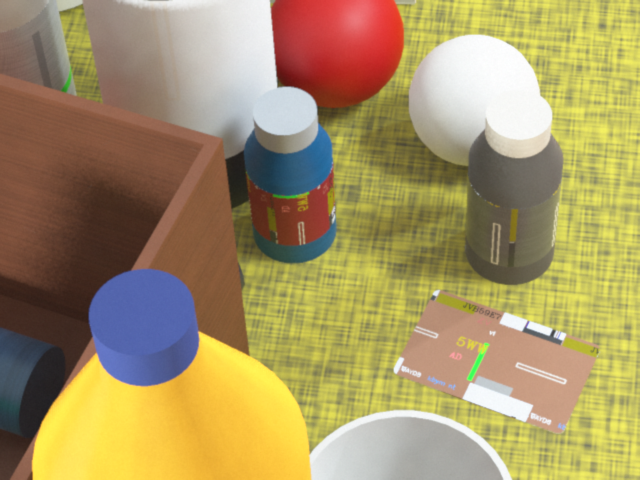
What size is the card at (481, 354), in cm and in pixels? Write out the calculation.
Real size ≈ 8.6 cm
Edge pixels: (414, 330), (581, 391)
Size in pixels = sqrt((581 - 414)^2 + (391 - 330)^2) = 178 px
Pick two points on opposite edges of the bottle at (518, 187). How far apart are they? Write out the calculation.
Real size ≈ 4.3 cm
Edge pixels: (467, 185), (560, 189)
Size in pixels = sqrt((560 - 467)^2 + (189 - 185)^2) = 93 px
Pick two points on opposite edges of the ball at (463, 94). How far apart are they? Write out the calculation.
Real size ≈ 6.4 cm
Edge pixels: (420, 136), (512, 47)
Size in pixels = sqrt((512 - 420)^2 + (136 - 47)^2) = 128 px
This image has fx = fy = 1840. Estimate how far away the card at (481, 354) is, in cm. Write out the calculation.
Depth = focal length * real size / size in pixels = 1840 * 8.6 / 178 = 88.9 cm
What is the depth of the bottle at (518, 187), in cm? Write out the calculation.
Depth = focal length * real size / size in pixels = 1840 * 4.3 / 93 = 85.1 cm
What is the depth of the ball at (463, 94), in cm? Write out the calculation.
Depth = focal length * real size / size in pixels = 1840 * 6.4 / 128 = 92.0 cm
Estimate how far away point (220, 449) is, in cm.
54.6
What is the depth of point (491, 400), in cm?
86.3
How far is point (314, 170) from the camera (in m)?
0.869
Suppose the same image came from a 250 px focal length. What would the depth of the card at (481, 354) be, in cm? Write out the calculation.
Depth = focal length * real size / size in pixels = 250 * 8.6 / 178 = 12.1 cm
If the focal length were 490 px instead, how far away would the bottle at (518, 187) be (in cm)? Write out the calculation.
Depth = focal length * real size / size in pixels = 490 * 4.3 / 93 = 22.7 cm
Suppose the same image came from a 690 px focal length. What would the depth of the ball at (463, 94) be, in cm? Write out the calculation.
Depth = focal length * real size / size in pixels = 690 * 6.4 / 128 = 34.5 cm
